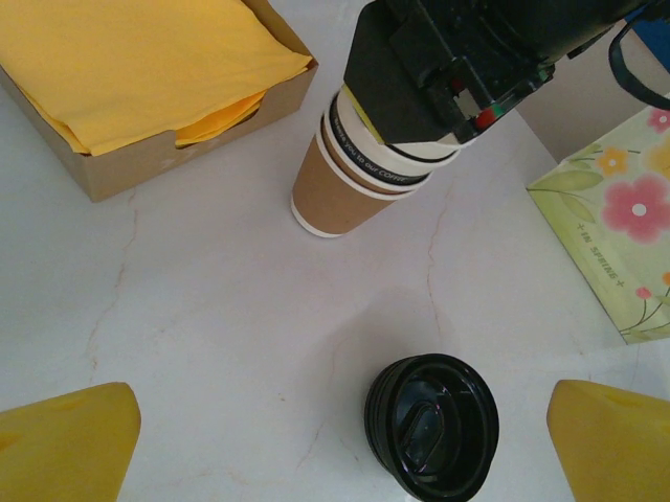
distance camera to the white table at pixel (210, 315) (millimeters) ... 296
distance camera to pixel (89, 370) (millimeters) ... 255
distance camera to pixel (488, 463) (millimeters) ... 266
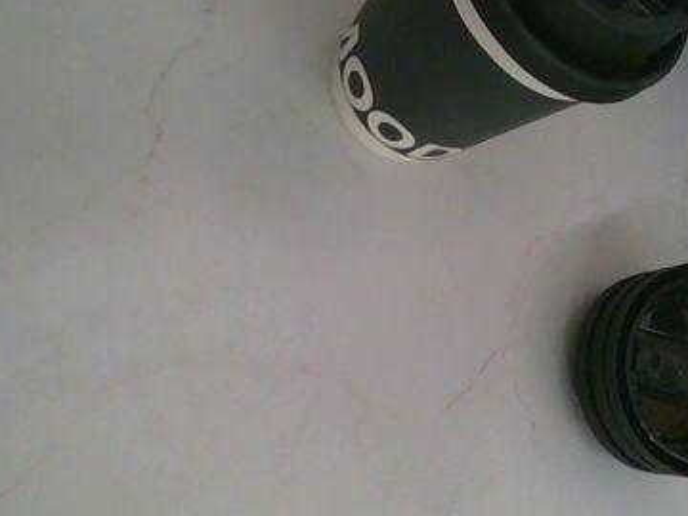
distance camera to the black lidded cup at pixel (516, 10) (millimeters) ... 200
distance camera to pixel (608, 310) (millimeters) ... 308
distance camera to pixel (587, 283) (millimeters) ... 343
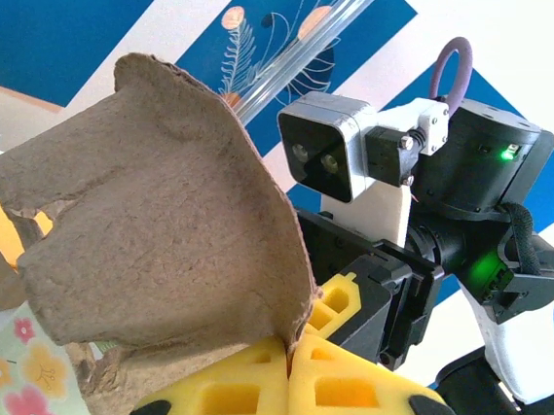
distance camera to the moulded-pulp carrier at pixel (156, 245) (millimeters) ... 97
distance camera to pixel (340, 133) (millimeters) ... 157
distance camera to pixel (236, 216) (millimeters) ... 92
